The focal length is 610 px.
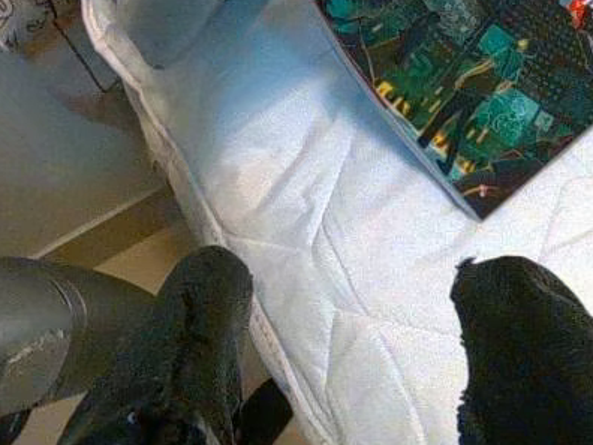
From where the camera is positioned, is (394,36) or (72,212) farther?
(72,212)

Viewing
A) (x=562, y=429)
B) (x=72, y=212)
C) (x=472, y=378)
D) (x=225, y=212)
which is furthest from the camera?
(x=72, y=212)

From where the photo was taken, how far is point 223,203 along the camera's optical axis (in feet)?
1.074

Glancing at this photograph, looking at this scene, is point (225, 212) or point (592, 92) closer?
point (592, 92)

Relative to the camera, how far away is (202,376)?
72 millimetres

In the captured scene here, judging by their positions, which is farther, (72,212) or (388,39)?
(72,212)

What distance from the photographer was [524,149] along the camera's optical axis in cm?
26.8

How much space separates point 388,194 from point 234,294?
19.8 cm

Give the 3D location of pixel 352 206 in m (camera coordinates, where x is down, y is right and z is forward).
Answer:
(-0.008, 0.027, 0.283)

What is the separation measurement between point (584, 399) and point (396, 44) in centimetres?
22.9

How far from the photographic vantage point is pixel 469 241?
25.9 cm

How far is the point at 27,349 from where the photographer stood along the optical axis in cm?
36.4

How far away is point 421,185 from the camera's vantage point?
276 millimetres

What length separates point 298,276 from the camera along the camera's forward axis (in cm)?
29.1

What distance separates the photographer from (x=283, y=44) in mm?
332

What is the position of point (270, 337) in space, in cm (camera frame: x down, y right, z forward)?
(5.9, -1.3, 30.7)

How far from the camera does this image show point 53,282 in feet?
1.312

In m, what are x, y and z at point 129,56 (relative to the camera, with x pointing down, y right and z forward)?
(-0.101, -0.101, 0.367)

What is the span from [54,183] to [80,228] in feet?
0.328

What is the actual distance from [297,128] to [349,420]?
0.145 meters

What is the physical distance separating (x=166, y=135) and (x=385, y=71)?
0.479 feet

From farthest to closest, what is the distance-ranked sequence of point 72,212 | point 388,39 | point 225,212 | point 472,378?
1. point 72,212
2. point 225,212
3. point 388,39
4. point 472,378

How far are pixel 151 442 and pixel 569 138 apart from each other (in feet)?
0.835
